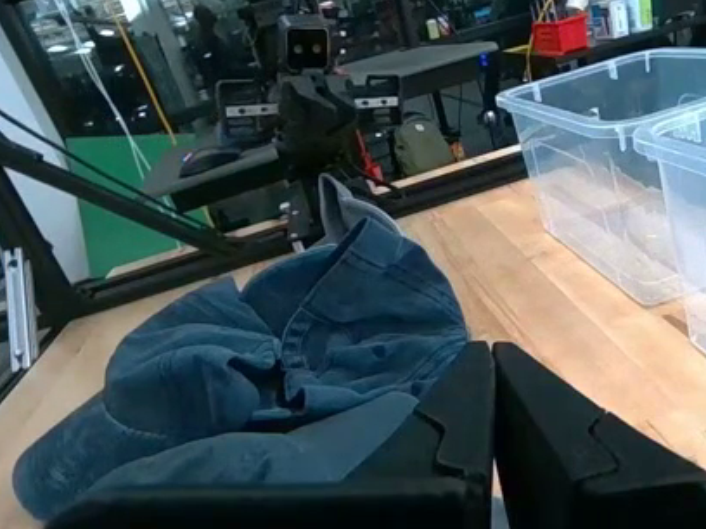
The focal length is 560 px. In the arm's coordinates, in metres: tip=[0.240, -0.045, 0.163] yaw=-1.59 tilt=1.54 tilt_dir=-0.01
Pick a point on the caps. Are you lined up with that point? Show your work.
Caps: at (288, 360)
Going straight down, the gripper lands: below the image
Offset right in the image ≈ -0.160 m
Offset up in the image ≈ 0.262 m
Image right, in the arm's axes = (cos(yaw), sin(yaw)) = (cos(-1.59), sin(-1.59)) = (-0.019, -1.000)
Image up, in the arm's axes = (-sin(yaw), cos(yaw)) = (1.000, -0.019)
Move = offset right · image right + offset up · image up = -0.160 · (-0.019, -1.000) + 0.262 · (1.000, -0.019) = (0.265, 0.155) m
Goal = tip + move = (0.240, -0.045) + (0.265, 0.155) = (0.505, 0.110) m
Length of the move = √(0.265² + 0.155²) = 0.307 m
Lined up (within 0.02 m)? 0.307 ≥ 0.02, so no
